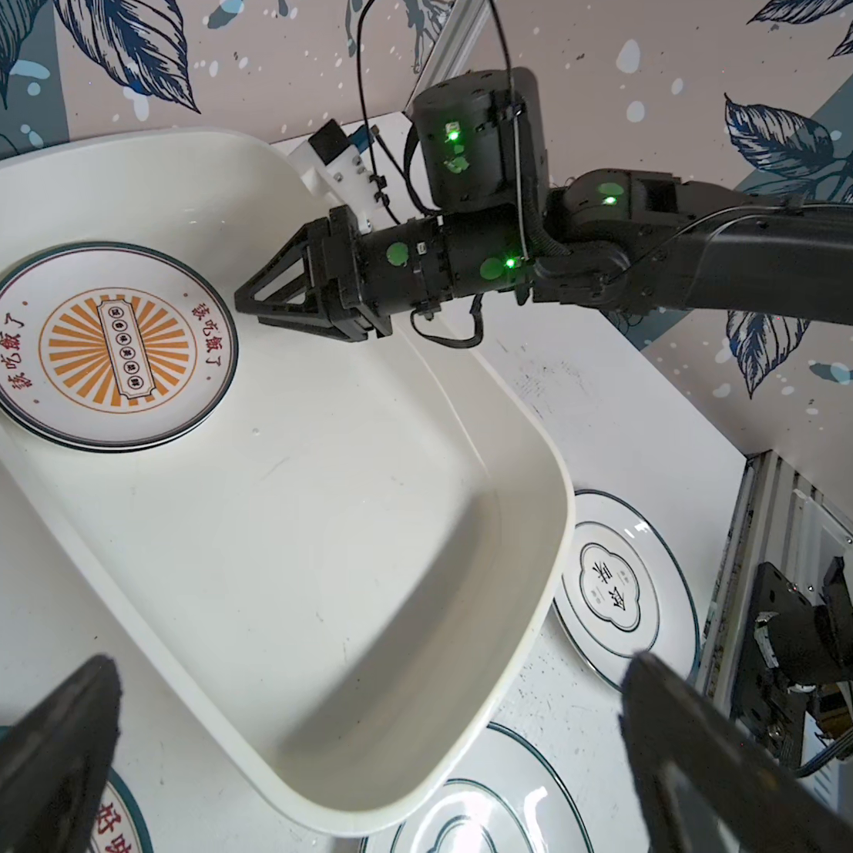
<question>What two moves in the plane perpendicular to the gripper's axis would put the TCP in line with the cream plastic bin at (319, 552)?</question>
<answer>left 3.5 centimeters, then down 20.6 centimeters</answer>
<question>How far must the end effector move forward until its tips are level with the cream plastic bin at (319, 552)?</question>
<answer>24.5 centimeters</answer>
